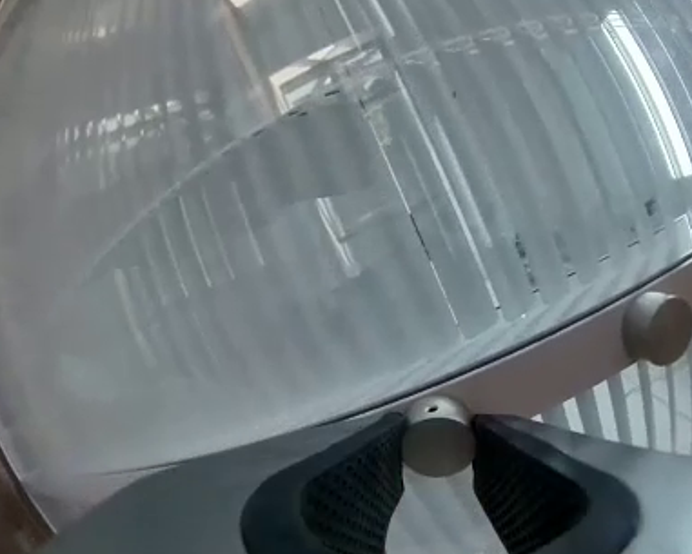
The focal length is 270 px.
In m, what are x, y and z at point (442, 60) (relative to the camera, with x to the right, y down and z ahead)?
(0.036, -0.099, 0.100)

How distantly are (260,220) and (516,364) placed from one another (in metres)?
0.12

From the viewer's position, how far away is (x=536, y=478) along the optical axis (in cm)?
4.9

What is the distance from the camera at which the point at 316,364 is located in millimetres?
125

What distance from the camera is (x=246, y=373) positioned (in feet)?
0.45

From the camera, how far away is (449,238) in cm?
10.9

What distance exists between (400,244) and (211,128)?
11.4 centimetres

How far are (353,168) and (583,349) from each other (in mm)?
122

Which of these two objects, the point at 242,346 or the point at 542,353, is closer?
the point at 542,353

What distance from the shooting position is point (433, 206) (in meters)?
0.11

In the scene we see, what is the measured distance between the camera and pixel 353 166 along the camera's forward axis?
4.57 inches

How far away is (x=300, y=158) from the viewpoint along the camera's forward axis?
0.398 ft

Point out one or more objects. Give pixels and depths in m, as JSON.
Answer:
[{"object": "small round knob", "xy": [438, 442], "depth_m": 0.087}]

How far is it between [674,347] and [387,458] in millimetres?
116

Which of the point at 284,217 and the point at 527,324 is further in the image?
the point at 284,217

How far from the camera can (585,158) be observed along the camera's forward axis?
8.9 centimetres

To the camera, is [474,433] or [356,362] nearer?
[474,433]

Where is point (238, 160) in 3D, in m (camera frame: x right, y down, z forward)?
(-0.053, -0.054, 0.130)
